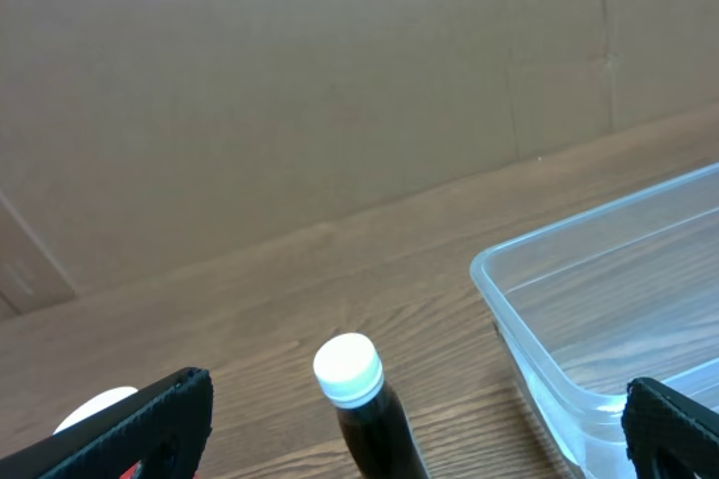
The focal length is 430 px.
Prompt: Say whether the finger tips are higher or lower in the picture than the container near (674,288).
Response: lower

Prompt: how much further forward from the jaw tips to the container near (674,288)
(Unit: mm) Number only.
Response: 214

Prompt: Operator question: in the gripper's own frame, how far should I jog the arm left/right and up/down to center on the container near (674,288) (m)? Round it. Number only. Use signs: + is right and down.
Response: [+0.20, +0.11]

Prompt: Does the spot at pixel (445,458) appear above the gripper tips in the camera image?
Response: no

